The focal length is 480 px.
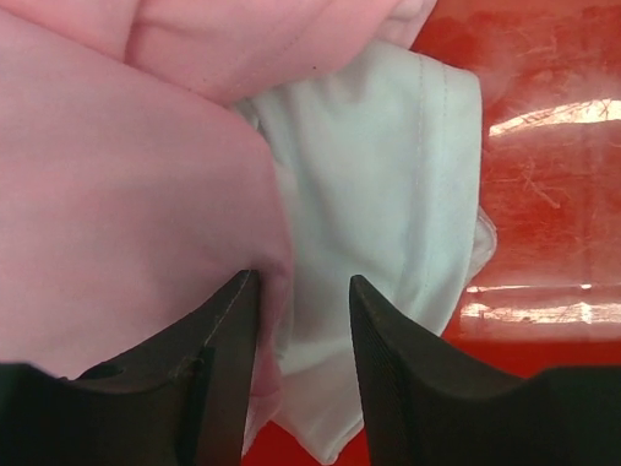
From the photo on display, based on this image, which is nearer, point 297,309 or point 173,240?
point 173,240

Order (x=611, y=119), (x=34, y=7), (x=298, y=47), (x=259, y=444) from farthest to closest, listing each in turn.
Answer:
1. (x=259, y=444)
2. (x=611, y=119)
3. (x=298, y=47)
4. (x=34, y=7)

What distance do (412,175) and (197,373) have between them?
9.7cm

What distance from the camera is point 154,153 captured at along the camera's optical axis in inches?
4.91

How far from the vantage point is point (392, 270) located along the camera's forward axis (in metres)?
0.15

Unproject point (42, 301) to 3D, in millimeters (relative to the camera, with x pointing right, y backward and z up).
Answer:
(-69, -123, -18)

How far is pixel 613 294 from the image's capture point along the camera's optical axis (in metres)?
0.17

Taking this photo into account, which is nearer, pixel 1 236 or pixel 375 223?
pixel 1 236

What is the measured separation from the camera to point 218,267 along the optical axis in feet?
0.47

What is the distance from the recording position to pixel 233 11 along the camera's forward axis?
125mm

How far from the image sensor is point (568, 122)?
16.1 centimetres

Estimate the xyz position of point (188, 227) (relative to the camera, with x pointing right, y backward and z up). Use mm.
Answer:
(-34, -135, 2)

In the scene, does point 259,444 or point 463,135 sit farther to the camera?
point 259,444

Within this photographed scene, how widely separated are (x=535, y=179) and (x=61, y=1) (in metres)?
0.15

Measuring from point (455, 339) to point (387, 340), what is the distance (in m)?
0.11

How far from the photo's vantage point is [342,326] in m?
0.16

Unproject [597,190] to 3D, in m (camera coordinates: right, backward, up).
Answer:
(0.099, -0.165, 0.015)

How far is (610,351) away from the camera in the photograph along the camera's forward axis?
17.9 centimetres

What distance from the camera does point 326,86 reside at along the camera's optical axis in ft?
0.49

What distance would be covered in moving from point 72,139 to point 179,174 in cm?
2.7

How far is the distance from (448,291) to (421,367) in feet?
0.27

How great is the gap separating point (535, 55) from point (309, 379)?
0.13m

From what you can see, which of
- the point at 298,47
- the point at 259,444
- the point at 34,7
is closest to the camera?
the point at 34,7
